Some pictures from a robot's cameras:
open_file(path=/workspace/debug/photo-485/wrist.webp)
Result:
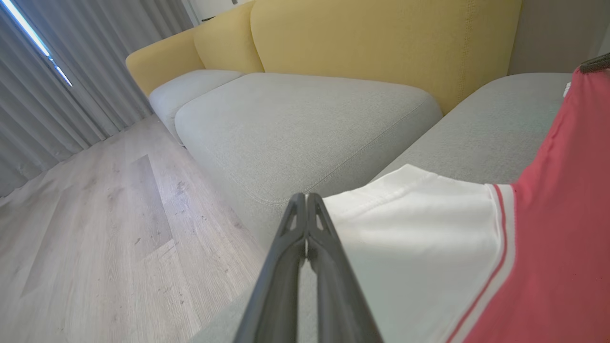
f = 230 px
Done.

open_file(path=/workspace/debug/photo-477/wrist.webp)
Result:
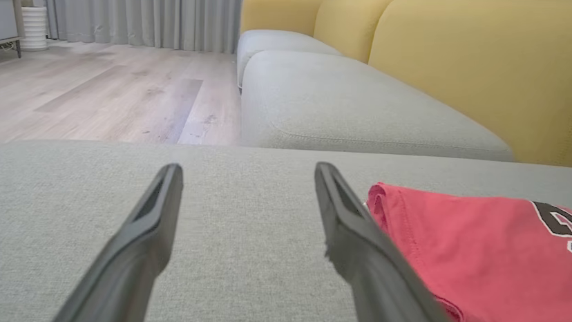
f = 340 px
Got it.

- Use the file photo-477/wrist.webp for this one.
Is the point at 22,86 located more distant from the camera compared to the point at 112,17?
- Nope
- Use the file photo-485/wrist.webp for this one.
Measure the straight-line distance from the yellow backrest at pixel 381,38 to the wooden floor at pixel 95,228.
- Best guess: 157.7 centimetres.
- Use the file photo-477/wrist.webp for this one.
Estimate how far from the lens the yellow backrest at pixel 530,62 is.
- Around 78.5 centimetres.
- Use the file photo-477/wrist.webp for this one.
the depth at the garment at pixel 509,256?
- About 26.2 centimetres.
